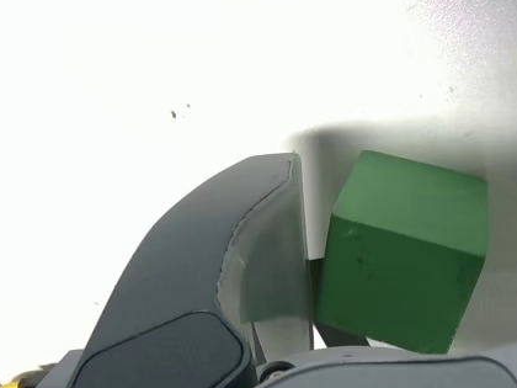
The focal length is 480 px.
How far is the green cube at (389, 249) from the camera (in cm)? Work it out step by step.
Actual span: about 3.9 cm
Opposite edges: (327, 235), (481, 272)
Span in the image = sqrt((481 - 327)^2 + (272 - 235)^2) = 158 px
Distance = focal length * actual span / span in the image = 480 * 3.9 / 158 = 11.8 cm
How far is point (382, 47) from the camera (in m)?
0.136
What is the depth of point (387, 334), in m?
0.138
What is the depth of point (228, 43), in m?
0.151
